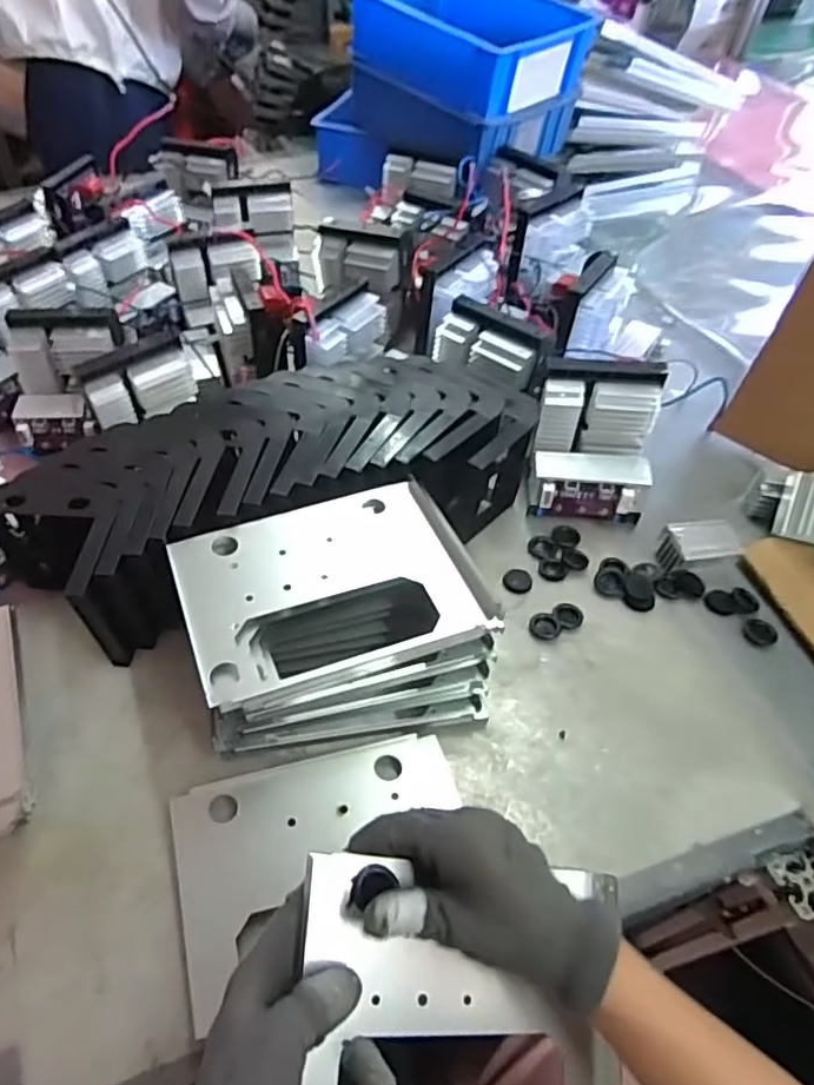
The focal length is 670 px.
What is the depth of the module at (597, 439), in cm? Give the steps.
Edge pixels: (606, 359), (585, 518)
Physical size ≈ 15.0 cm
Size in the image = sqrt((606 - 585)^2 + (518 - 359)^2) = 160 px
Depth = focal length * physical size / size in the image = 670 * 15.0 / 160 = 62.8 cm
